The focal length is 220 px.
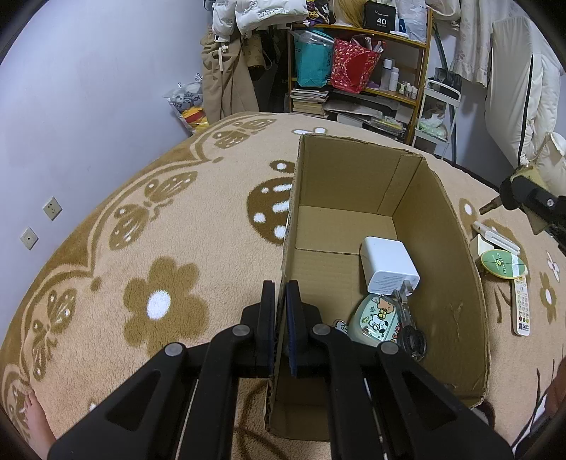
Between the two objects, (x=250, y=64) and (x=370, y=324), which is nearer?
(x=370, y=324)

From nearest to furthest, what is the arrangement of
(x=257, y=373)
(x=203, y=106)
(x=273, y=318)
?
1. (x=257, y=373)
2. (x=273, y=318)
3. (x=203, y=106)

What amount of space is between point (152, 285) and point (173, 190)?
181 mm

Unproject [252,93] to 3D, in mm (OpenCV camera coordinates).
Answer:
(-151, -740, 1007)

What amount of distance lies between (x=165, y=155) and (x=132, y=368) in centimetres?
44.6

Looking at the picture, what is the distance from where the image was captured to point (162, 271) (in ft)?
0.764

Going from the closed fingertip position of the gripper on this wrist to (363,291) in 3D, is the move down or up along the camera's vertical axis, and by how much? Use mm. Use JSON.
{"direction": "down", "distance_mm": 29}

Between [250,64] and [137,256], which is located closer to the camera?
[137,256]

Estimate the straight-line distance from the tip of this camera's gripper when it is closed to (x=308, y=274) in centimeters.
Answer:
10.3

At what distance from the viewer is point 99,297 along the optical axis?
8.08 inches

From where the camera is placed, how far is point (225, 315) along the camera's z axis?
200 millimetres

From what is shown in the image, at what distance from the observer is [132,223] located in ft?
0.961

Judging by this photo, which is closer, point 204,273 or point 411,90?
point 204,273

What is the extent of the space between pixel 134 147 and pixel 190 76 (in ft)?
1.768

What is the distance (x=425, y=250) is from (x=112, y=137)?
1252mm

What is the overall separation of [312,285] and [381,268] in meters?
0.073

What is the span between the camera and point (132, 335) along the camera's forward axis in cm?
17.9

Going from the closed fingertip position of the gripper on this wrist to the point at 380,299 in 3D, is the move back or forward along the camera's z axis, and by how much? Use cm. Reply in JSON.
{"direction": "forward", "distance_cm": 5.7}

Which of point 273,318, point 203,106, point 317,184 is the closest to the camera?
point 273,318

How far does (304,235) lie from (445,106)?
49.98 inches

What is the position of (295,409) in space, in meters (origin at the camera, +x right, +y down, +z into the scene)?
(0.013, 0.151, 0.139)

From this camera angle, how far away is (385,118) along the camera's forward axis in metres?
0.958

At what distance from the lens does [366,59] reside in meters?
0.676

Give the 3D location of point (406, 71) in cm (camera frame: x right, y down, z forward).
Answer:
(68.0, -85.7, 78.7)

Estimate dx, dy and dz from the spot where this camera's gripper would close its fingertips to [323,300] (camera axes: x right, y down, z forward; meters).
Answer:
(0.044, 0.035, 0.080)

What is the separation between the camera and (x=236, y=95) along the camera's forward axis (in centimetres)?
100.7

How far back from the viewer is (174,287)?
8.62 inches
